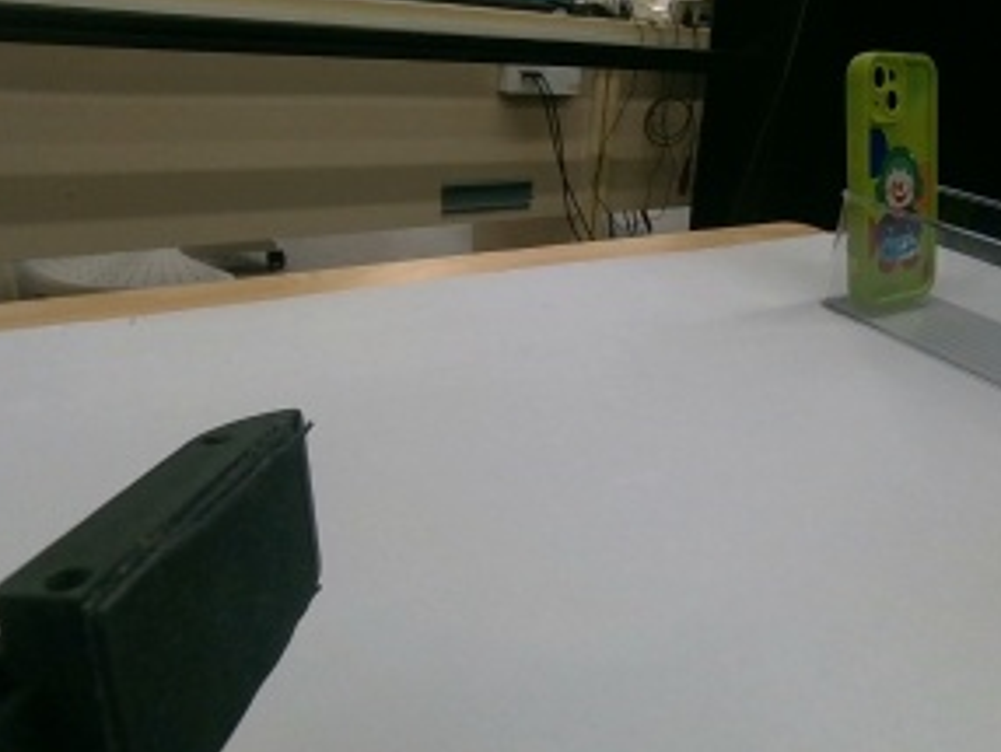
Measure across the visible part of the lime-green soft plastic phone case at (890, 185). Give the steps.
Physical size ~ 14.8 cm
Edge pixels: (890, 54), (890, 306)
Size in the image = 306 - 54 = 252 px
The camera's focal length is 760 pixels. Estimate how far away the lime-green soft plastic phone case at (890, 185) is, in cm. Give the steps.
Distance = focal length * physical size / size in the image = 760 * 14.8 / 252 = 44.6 cm
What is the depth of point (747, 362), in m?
0.403
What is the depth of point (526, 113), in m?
1.582
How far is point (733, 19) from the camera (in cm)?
147.0
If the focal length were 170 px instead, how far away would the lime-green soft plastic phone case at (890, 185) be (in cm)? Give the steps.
Distance = focal length * physical size / size in the image = 170 * 14.8 / 252 = 10.0 cm
